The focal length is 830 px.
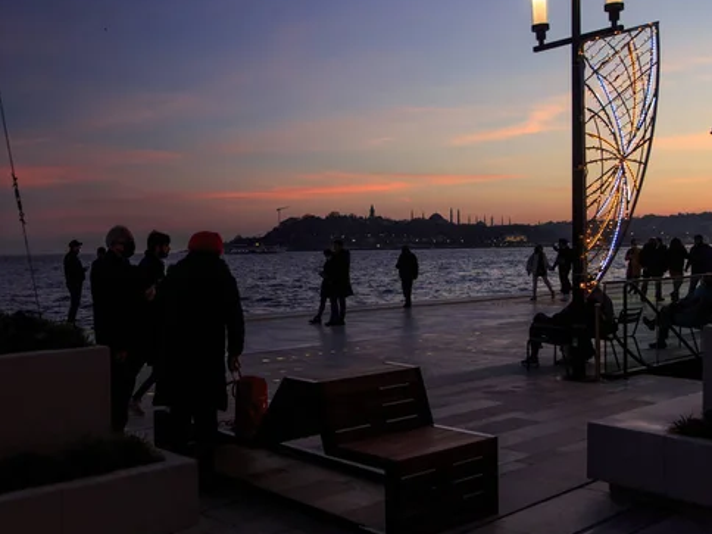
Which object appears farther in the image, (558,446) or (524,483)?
(558,446)

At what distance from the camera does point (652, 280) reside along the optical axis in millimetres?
10698

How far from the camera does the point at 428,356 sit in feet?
39.4

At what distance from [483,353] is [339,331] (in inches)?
157

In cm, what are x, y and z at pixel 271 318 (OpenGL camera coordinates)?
(-186, -114, -1822)

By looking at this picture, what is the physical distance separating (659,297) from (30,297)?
55.9 m

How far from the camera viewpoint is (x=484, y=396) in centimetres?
887

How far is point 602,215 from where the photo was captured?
11153mm

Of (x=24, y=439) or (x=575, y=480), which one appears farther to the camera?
(x=575, y=480)

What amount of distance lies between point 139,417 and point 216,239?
296 cm

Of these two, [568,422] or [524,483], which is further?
[568,422]

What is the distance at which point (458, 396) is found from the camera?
8.88m

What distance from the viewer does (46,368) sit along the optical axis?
4160 millimetres

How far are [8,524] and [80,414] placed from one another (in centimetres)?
71

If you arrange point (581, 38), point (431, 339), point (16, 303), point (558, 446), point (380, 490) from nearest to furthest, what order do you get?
point (380, 490)
point (558, 446)
point (581, 38)
point (431, 339)
point (16, 303)

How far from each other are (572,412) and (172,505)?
15.8ft

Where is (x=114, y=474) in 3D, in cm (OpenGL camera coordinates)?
(-121, -103, -412)

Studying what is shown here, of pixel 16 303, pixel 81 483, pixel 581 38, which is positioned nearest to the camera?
pixel 81 483

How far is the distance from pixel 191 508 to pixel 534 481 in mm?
2459

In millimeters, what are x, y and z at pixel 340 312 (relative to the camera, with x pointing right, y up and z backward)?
(-322, -951, -17233)

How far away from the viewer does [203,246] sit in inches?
218

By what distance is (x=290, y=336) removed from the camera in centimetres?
1491

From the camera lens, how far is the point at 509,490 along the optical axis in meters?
5.47
